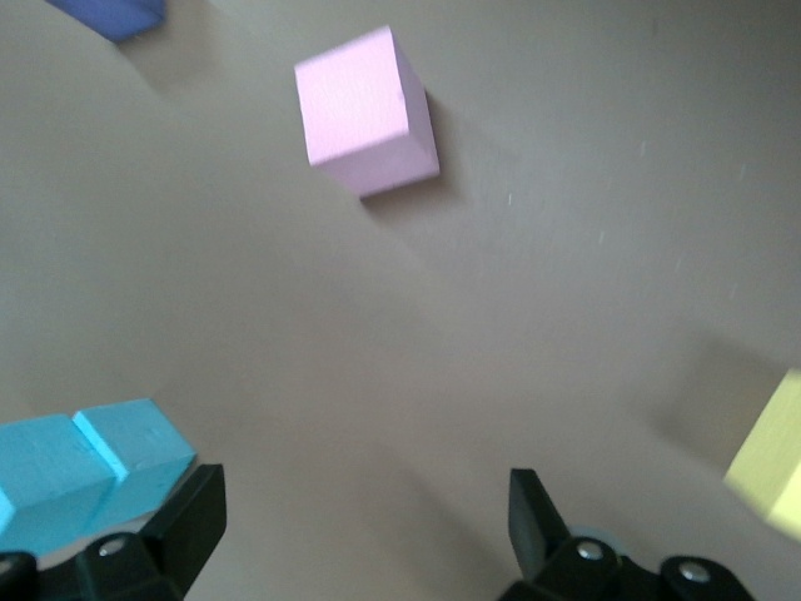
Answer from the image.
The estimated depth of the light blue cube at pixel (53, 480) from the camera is 28 cm.
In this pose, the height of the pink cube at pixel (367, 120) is 6 cm.
